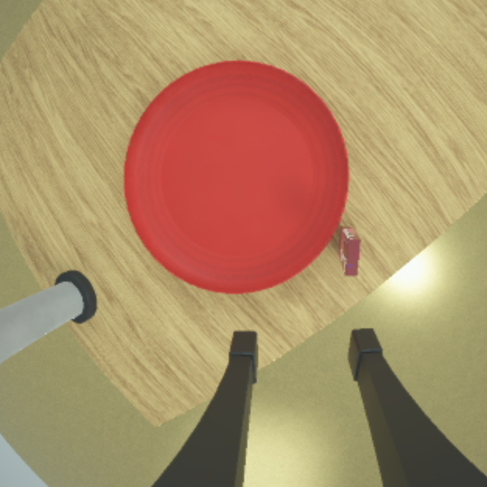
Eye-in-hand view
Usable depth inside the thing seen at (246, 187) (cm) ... 3.2
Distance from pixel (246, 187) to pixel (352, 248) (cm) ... 15.8
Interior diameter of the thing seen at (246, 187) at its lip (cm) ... 27.3
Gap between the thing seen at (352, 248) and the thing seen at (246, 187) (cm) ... 0.6
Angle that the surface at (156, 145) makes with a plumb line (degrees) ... 67
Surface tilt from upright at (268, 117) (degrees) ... 90
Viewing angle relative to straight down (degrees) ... 17
